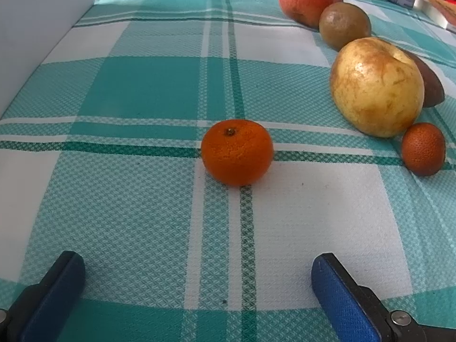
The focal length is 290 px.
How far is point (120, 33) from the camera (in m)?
0.244
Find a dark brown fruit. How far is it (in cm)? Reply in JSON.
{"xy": [345, 22], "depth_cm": 20.0}
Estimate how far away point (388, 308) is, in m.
0.097
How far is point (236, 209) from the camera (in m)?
0.131
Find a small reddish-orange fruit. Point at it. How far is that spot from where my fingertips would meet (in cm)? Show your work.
Where the fingertips would meet: at (194, 249), depth ≈ 13.1 cm
Small reddish-orange fruit: at (237, 148), depth ≈ 12.6 cm
Ahead = object depth - fingertip depth = 12.6 - 13.1 = -0.5 cm
Right of the fingertips ≈ 1.8 cm
Down from the fingertips ≈ -4.5 cm
Total distance = √(ahead² + right² + down²) = √((-0.5)² + 1.8² + (-4.5)²) = 4.9 cm
